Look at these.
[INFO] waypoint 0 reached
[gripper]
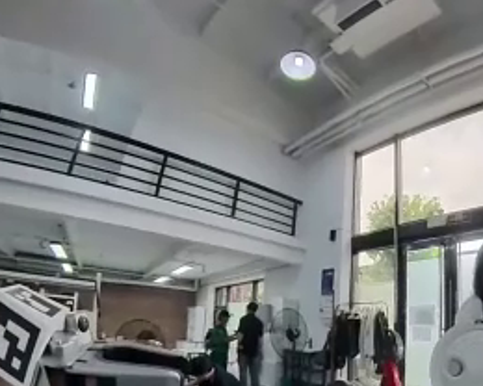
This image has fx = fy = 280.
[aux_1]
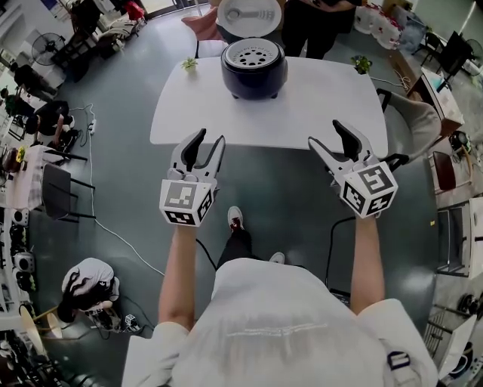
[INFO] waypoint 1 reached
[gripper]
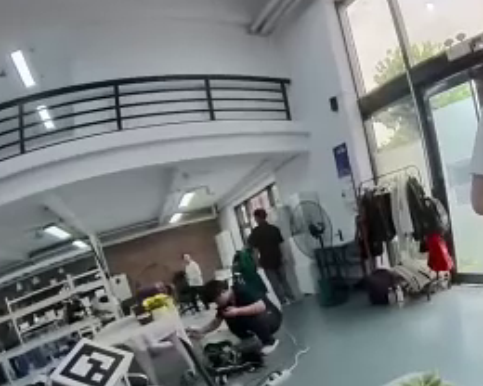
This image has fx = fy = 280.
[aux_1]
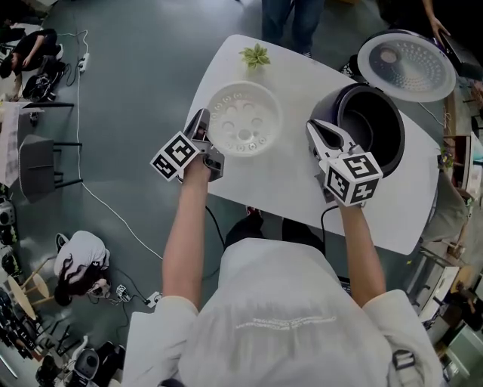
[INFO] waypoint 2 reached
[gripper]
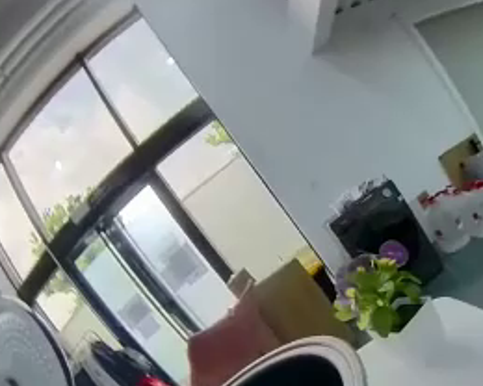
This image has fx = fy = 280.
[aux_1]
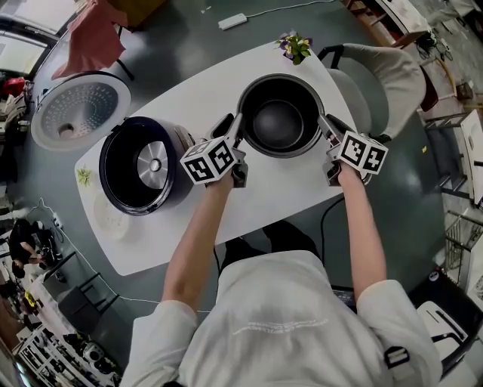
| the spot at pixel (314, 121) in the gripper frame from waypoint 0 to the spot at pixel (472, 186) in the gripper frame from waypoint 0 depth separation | 10.0 feet |
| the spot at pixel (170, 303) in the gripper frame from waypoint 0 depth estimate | 25.3 feet |
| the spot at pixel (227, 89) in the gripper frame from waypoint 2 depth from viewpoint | 10.2 feet |
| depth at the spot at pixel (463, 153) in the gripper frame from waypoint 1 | 8.1 feet |
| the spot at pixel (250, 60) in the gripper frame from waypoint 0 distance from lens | 18.2 feet |
